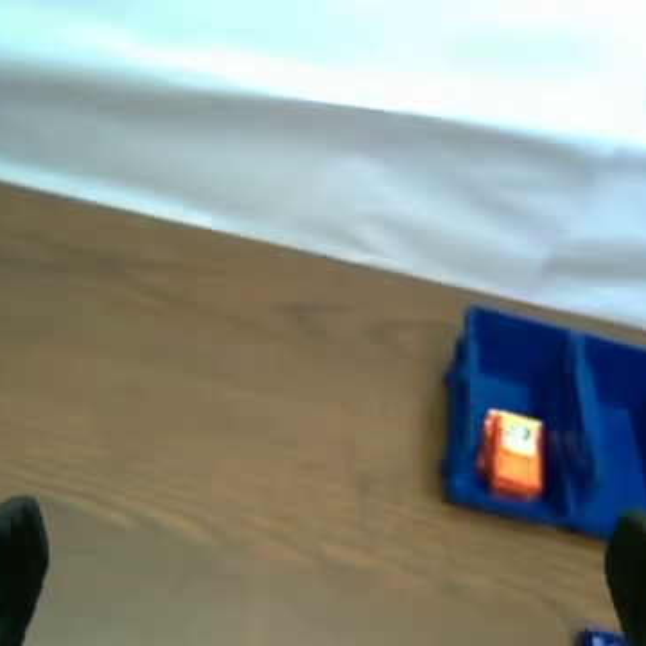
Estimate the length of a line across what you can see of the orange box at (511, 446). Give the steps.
Real size ≈ 6.5 cm
Edges: (511, 413), (511, 494)
Size in pixels = 494 - 413 = 81 px
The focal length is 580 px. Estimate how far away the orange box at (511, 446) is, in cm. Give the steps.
Distance from the camera = focal length × real size / size in pixels = 580 × 6.5 / 81 = 46.5 cm
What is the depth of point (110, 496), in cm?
42.7
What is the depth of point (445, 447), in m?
0.504
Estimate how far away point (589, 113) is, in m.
0.500
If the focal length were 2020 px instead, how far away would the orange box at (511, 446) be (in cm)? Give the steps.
Distance from the camera = focal length × real size / size in pixels = 2020 × 6.5 / 81 = 162.1 cm
